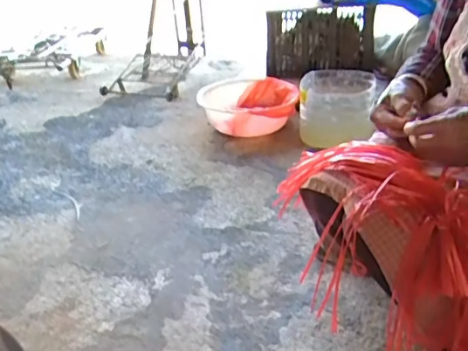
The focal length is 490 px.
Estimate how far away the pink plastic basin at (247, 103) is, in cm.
174.4
